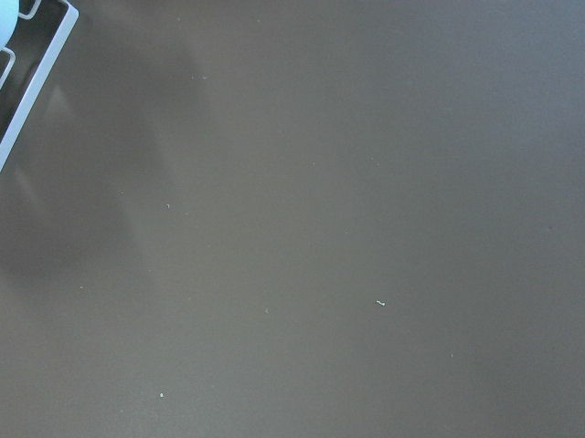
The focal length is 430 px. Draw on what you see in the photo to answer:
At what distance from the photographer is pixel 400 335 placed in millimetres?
366

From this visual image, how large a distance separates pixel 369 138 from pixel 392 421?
0.807 feet

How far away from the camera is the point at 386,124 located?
35.5cm

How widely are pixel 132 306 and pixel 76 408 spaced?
0.104 m

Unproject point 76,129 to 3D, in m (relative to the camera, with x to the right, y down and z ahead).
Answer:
(-0.180, -0.077, 0.352)

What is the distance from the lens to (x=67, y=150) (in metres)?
0.353

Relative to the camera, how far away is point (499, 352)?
14.49 inches

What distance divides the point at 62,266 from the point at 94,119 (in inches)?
4.98

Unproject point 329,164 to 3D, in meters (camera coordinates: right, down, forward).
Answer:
(0.031, -0.048, 0.356)

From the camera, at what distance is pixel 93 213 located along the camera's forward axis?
14.03 inches

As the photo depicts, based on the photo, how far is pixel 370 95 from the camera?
1.160ft

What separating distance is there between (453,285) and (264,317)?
164 mm

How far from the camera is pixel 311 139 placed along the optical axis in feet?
1.165

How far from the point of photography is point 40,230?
1.170ft

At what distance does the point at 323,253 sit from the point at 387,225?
0.193 feet

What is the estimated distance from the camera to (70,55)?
349 millimetres

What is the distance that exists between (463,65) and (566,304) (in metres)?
0.223

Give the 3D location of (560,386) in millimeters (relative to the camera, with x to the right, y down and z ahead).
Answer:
(235, 145, 371)
